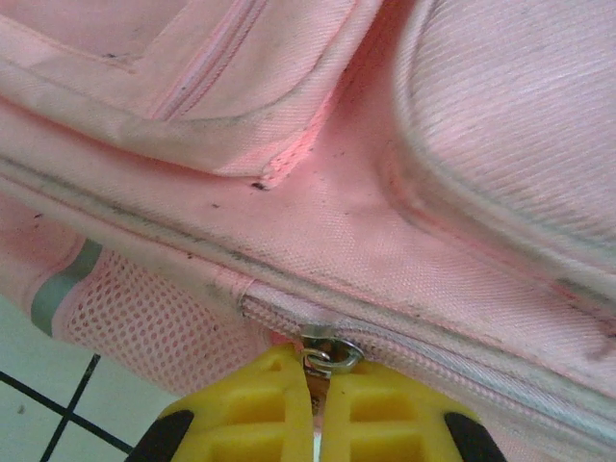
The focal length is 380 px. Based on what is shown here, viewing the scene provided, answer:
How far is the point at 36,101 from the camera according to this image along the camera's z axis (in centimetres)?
10.5

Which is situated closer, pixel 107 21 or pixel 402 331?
pixel 402 331

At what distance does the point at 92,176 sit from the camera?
100 mm

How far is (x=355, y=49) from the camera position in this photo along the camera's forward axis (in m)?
0.099

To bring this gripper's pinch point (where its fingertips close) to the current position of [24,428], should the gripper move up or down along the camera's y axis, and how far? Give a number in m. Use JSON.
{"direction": "down", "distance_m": 0.063}

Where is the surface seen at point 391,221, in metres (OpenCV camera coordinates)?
(0.021, -0.003, 0.094)

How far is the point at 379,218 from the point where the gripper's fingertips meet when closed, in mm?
41

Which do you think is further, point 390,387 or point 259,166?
point 259,166

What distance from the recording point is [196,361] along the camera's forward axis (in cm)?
11.3

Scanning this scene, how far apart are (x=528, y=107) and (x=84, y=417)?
0.735 feet

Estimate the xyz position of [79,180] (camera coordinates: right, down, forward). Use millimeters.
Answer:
(-60, -14, 100)

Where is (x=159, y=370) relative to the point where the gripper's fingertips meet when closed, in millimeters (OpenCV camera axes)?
(-46, 8, 22)

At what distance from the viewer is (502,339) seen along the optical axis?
7.9 cm

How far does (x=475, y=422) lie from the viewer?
0.061m

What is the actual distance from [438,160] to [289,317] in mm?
49

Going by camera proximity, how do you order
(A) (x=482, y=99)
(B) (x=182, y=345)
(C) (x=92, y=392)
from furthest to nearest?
1. (C) (x=92, y=392)
2. (B) (x=182, y=345)
3. (A) (x=482, y=99)

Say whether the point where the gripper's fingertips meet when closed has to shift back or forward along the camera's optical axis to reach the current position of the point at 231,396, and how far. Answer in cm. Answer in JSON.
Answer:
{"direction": "back", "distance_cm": 2.4}

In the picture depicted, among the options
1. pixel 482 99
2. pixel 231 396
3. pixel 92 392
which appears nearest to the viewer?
pixel 231 396

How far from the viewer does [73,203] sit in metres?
0.101

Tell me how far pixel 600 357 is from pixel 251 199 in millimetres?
85

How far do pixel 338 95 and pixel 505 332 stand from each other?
0.073 m

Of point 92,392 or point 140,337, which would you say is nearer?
point 140,337

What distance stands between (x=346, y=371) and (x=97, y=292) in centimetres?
8.6

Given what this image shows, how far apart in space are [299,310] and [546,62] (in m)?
0.085

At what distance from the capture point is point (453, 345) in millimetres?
79

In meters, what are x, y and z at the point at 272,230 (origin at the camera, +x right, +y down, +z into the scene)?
(-0.008, -0.001, 0.090)

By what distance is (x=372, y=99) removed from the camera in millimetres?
99
